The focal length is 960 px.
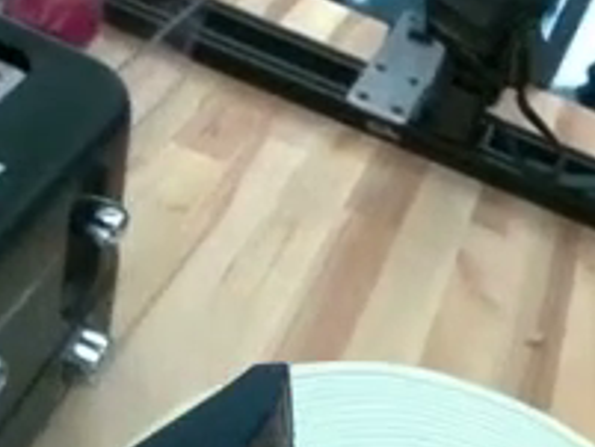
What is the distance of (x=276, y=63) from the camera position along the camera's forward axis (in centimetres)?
79.4

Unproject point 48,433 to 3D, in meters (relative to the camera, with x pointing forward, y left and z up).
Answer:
(0.495, 0.123, -0.106)

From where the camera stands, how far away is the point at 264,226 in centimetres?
65.5

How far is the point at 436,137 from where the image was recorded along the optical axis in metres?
0.764

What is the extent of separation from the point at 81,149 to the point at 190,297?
7.62 inches

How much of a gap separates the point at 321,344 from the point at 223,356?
0.063 metres

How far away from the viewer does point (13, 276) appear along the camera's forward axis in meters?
0.381

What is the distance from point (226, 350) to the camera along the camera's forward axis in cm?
56.2

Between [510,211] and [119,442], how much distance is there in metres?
0.370

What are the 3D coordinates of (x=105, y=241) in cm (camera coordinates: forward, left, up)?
(42.8, 8.2, -0.8)

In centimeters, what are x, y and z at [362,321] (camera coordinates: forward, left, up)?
(60.8, -4.3, -6.2)

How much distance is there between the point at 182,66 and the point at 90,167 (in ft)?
1.247

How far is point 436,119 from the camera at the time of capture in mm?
763

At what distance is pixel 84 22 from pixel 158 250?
182 mm

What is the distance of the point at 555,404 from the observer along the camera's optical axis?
0.589 metres

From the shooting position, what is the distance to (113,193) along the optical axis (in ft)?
1.490

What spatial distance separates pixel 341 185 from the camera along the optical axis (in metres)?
0.713
